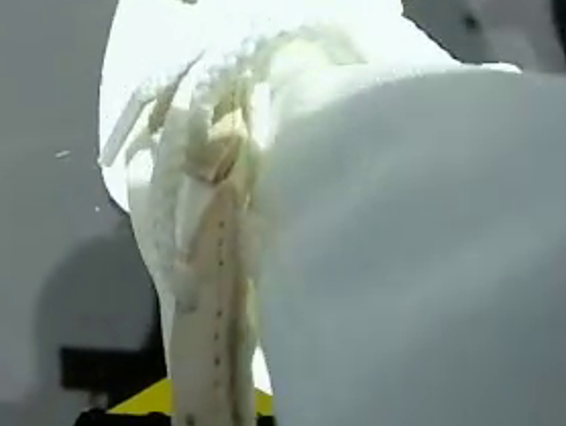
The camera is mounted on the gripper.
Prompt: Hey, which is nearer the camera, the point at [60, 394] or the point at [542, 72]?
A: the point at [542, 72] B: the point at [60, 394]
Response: B

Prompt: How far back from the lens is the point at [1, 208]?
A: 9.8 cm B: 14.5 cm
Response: B

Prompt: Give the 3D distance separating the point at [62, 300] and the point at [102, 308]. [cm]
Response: 1.7 cm

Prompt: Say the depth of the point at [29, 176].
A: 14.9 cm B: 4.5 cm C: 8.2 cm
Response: A

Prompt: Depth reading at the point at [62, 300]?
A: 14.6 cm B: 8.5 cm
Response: A

